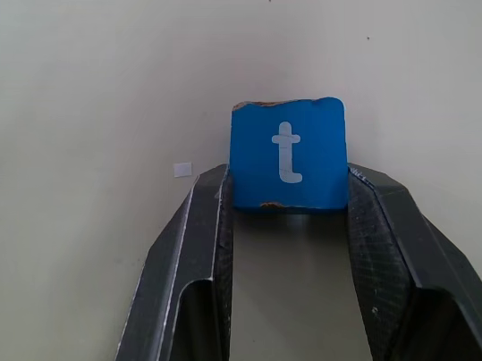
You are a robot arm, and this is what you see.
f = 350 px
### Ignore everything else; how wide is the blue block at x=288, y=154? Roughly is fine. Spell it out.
Thirty-two millimetres.

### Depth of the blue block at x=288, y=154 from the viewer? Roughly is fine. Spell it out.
Ninety-eight millimetres.

